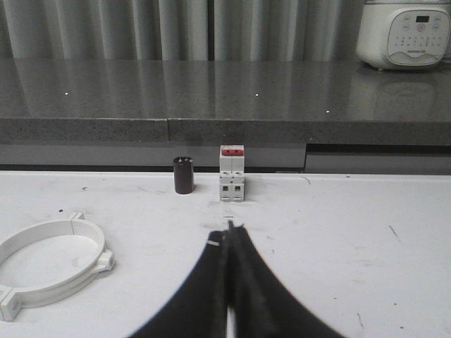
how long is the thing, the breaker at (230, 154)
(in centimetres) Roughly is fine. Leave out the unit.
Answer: 8
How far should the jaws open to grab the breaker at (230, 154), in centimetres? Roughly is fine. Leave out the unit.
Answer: 3
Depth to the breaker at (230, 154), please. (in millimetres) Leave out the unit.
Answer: 496
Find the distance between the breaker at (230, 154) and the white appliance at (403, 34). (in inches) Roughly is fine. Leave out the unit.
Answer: 24
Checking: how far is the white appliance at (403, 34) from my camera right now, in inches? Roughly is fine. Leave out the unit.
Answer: 33
